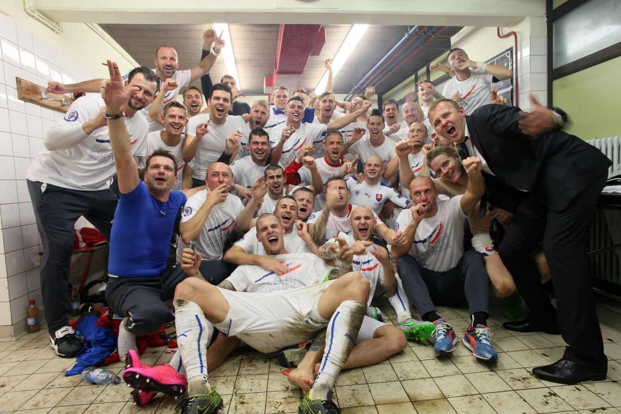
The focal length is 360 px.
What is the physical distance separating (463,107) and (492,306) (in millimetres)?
2811

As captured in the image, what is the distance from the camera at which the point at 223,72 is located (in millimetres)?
9156

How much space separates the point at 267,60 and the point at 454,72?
5.04 metres

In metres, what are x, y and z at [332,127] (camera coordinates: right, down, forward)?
(0.27, -0.99, 4.53)

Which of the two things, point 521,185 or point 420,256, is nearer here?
point 521,185

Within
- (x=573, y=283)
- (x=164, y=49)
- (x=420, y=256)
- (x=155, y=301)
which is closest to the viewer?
(x=573, y=283)

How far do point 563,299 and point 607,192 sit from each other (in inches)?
42.0

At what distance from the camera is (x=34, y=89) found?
3.34 meters

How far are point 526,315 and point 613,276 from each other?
101 centimetres

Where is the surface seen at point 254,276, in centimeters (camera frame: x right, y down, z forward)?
(-40, 49, 257)

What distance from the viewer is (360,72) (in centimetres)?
991

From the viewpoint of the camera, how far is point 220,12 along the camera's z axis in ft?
13.2

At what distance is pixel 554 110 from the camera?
6.93ft

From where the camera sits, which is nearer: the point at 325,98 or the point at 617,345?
the point at 617,345

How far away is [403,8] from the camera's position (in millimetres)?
4199

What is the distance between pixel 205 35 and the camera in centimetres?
443

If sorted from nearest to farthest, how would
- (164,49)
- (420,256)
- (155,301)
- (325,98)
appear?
(155,301), (420,256), (164,49), (325,98)

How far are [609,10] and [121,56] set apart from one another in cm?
664

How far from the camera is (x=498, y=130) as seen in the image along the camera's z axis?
222 cm

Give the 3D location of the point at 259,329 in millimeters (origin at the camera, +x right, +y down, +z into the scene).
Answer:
(-305, 736, 2170)

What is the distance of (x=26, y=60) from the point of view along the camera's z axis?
3256 mm

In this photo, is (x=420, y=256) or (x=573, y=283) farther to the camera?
(x=420, y=256)

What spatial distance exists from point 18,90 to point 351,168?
313cm
